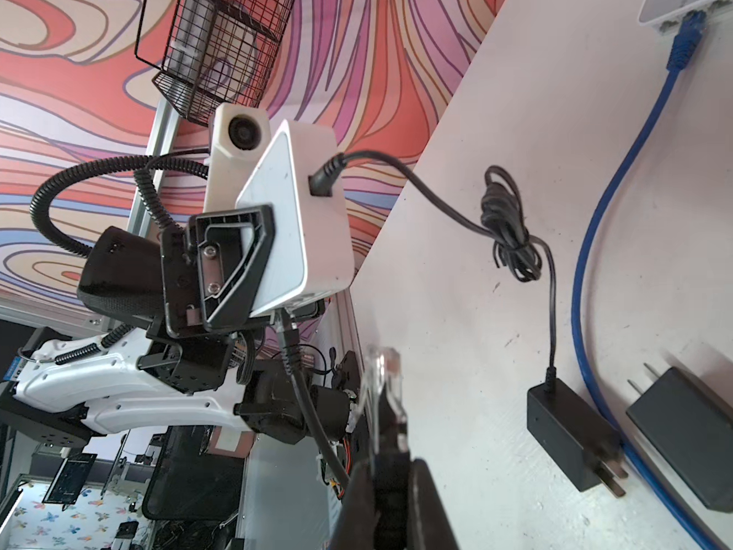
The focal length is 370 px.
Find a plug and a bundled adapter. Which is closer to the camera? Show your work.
Plug: pixel (570, 430), depth ≈ 21.2 cm
Bundled adapter: pixel (713, 448), depth ≈ 16.2 cm
Compare the depths: 16.2 < 21.2
Closer to the camera: bundled adapter
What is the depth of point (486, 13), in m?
0.591
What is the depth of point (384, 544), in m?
0.079
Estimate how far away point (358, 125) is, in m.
0.639
